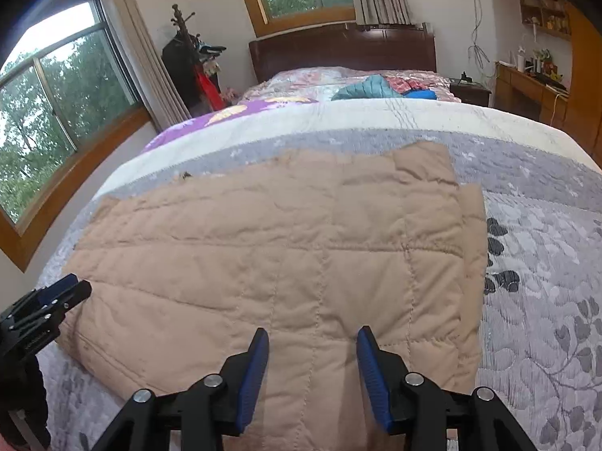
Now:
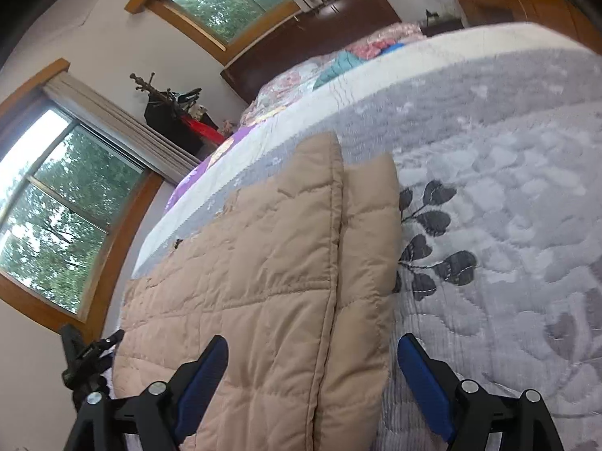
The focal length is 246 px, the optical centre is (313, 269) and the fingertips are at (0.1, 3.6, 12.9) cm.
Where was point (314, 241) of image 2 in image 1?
[454, 221]
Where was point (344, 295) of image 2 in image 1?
[468, 270]
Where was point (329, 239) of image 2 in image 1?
[462, 225]
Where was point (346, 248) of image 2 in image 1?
[467, 237]
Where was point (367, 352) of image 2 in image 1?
[479, 318]
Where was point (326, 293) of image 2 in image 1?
[462, 262]
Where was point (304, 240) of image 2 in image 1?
[447, 216]
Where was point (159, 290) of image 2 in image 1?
[164, 213]
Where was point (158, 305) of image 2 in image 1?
[166, 228]
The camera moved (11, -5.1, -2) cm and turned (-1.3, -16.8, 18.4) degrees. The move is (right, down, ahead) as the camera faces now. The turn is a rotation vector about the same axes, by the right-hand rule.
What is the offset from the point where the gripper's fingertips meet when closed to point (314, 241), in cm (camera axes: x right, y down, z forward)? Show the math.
Match in image 1: (454, 221)
Lens distortion: too large to triangulate
Estimated depth ≈ 13.2 cm
Right of the camera = (x - centre x) * depth / focal length = (314 - 313) * 13.2 / 246 = 0.1 cm
Down from the camera = (y - centre y) * depth / focal length = (241 - 269) * 13.2 / 246 = -1.5 cm
From the fingertips = (right, down, depth) - fingertips = (0.1, -1.5, 13.2) - (0.1, 3.6, 12.9) = (0.0, -5.1, 0.3) cm
Between the fingers? no
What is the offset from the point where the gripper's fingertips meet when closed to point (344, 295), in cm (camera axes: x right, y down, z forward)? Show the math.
Match in image 1: (468, 270)
Lens distortion: too large to triangulate
Estimated depth ≈ 12.3 cm
Right of the camera = (x - centre x) * depth / focal length = (344 - 313) * 12.3 / 246 = 1.6 cm
Down from the camera = (y - centre y) * depth / focal length = (295 - 269) * 12.3 / 246 = 1.3 cm
From the fingertips = (right, down, depth) - fingertips = (1.6, 1.3, 12.3) - (0.1, 3.6, 12.9) = (1.5, -2.3, -0.6) cm
Between the fingers? no
